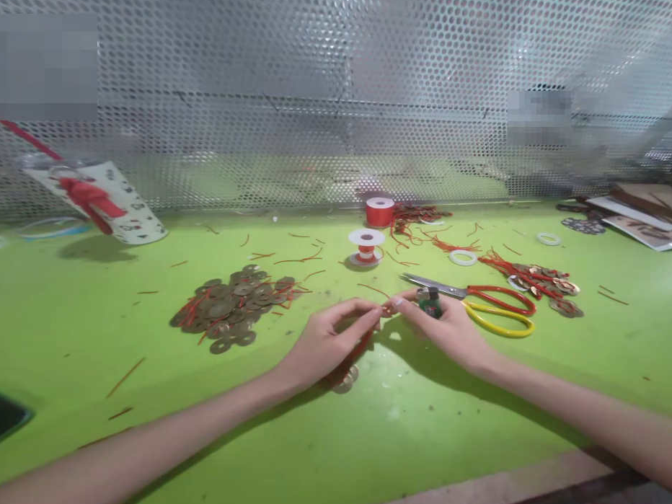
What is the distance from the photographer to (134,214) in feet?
1.53

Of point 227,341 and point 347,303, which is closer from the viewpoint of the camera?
point 347,303

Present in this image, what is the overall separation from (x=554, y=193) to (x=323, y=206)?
0.77m

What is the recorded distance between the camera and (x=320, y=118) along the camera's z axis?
0.67 meters

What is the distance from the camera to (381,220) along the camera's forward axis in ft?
1.66

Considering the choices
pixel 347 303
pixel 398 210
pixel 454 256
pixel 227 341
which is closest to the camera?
pixel 347 303

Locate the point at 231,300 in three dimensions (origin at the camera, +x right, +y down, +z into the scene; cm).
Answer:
(-14.2, 9.0, 35.8)

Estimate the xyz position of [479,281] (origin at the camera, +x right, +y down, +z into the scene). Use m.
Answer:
(0.243, 0.066, 0.344)

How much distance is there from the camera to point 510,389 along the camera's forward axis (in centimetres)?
17.8

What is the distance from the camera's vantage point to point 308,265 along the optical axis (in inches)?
16.49

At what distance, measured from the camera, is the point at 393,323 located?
295mm

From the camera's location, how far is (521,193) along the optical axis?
2.156ft

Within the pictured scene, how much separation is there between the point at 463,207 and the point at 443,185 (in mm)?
227

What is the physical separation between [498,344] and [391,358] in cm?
13.8

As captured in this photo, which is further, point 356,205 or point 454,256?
point 356,205

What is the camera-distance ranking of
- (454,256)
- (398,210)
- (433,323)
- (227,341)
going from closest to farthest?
(433,323) < (227,341) < (454,256) < (398,210)

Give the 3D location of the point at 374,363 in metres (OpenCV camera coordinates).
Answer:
(0.045, 0.170, 0.255)

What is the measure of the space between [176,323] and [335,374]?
22.6 cm

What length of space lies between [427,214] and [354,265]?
0.958ft

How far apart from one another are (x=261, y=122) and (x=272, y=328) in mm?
741

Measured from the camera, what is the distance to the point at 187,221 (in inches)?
22.66

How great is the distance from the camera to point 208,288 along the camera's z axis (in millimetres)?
385
